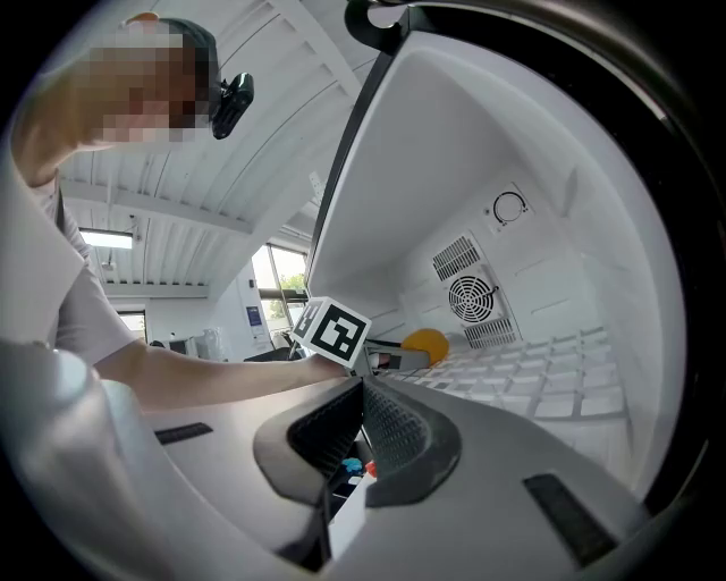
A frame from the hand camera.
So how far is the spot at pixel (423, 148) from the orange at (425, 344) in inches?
~10.5 in
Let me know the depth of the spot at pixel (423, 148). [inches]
~4.5 in
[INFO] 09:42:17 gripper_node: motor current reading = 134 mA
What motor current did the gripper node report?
The gripper node reported a motor current of 134 mA.
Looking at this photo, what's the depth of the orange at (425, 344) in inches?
~10.6 in
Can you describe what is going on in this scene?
A person in a light short-sleeved top is leaning in with an arm stretched forward, next to a white compartment with vents on its back wall. The gripper's dark textured pads are in the foreground, and a cube with a black and white marker sits just beyond them. Behind the person is a bright room with a white ceiling and windows.
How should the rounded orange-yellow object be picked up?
Grip it gently around its sides and lift it slowly so it doesn't slip or get squashed.
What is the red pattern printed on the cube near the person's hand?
The pattern on the cube is black and white, not red.
